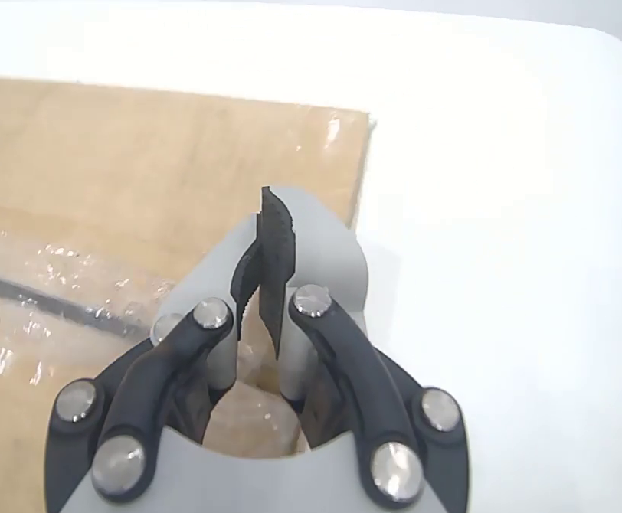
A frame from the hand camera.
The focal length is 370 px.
I wonder if point (175, 448) is further away from the camera than point (195, 110). True or false? -> false
how much farther is point (388, 103) compared to point (62, 298)
Use centimetres. Round it. -> about 20 centimetres
Could you check if point (490, 23) is closer to the camera than 20 centimetres? True or false? -> false
How much farther from the camera is point (49, 76) than point (525, 427) in centimetres? Round it. -> about 13 centimetres
